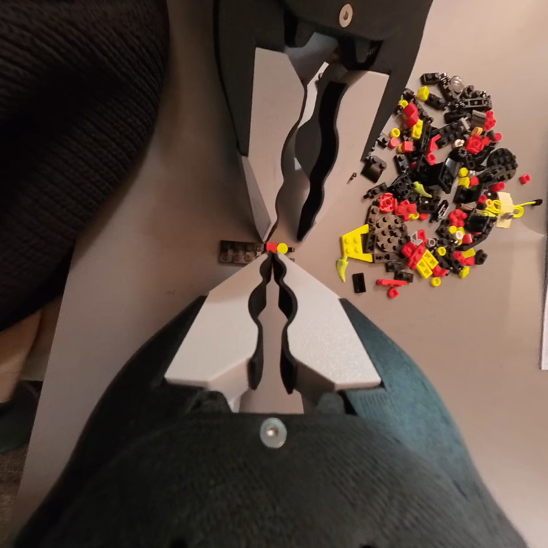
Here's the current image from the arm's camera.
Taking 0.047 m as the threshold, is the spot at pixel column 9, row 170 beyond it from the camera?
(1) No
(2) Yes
2
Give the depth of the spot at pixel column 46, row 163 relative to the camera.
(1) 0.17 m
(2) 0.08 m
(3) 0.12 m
3
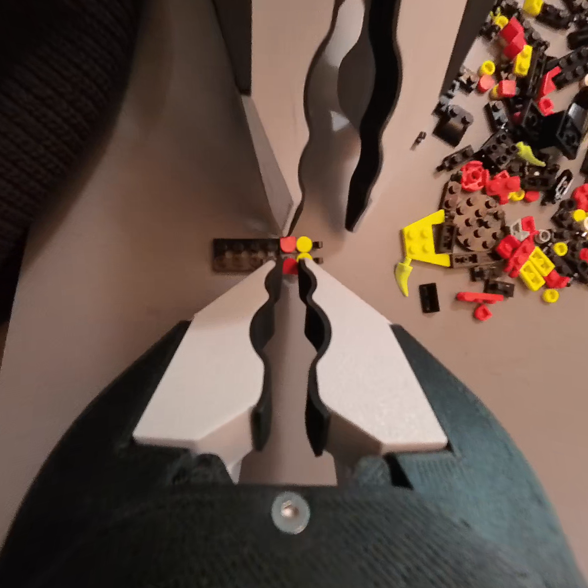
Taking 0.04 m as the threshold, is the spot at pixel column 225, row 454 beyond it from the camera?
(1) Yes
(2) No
1
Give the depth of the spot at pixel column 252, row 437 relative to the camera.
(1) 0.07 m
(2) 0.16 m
1
